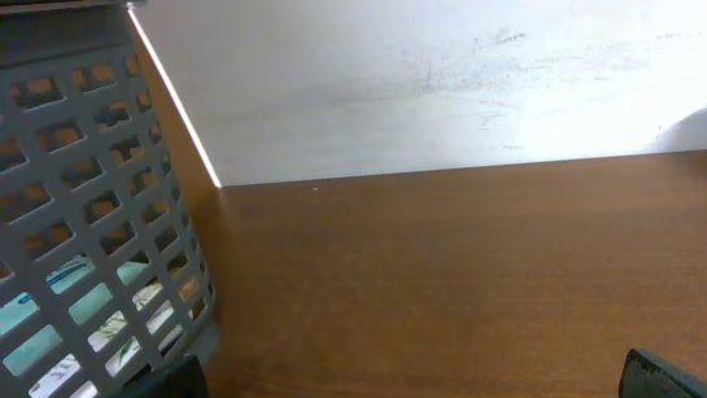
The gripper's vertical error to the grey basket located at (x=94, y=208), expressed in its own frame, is 31 mm down.
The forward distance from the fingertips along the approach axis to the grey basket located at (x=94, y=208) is 166 mm.
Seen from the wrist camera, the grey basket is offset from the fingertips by 200 mm left.
